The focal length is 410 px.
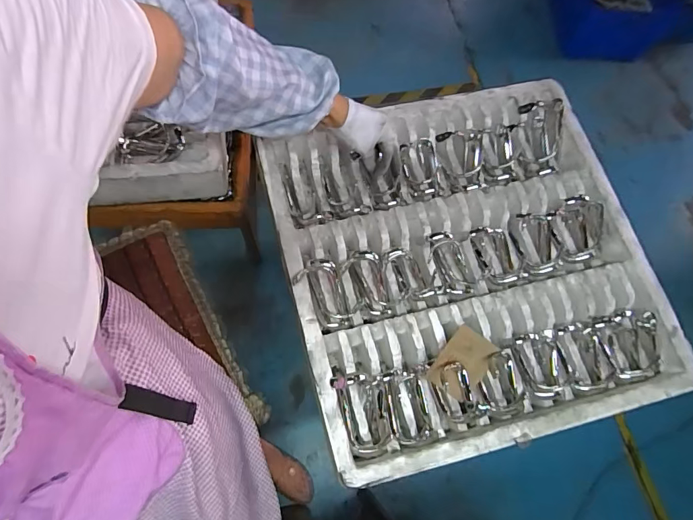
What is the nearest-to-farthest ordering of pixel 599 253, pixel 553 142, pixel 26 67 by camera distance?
1. pixel 26 67
2. pixel 599 253
3. pixel 553 142

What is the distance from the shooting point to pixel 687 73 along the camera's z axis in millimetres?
1989

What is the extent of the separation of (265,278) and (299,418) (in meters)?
0.45

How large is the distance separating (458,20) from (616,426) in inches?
67.20

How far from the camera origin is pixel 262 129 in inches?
20.95

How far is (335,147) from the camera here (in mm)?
686

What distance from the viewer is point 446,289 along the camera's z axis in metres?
0.66

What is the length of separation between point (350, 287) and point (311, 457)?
0.76 meters

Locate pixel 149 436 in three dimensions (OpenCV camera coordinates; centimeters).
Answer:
(-20.5, 18.4, 40.1)

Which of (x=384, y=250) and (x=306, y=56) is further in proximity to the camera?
(x=384, y=250)

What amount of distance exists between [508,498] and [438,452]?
32.42 inches

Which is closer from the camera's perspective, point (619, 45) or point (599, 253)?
point (599, 253)

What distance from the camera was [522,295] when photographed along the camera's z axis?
0.65m

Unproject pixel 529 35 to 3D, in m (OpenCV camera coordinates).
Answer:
(0.823, -1.020, 2.019)

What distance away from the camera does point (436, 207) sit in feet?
2.20

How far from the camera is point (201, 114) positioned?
1.364 ft

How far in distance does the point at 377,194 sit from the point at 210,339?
346 millimetres

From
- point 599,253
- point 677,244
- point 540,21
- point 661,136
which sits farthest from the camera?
point 540,21

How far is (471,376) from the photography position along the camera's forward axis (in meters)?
0.59

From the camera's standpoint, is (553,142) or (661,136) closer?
(553,142)

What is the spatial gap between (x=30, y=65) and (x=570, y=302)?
2.249ft

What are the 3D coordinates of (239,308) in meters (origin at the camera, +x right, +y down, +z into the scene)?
(-0.350, 0.159, 1.290)

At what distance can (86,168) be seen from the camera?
231mm
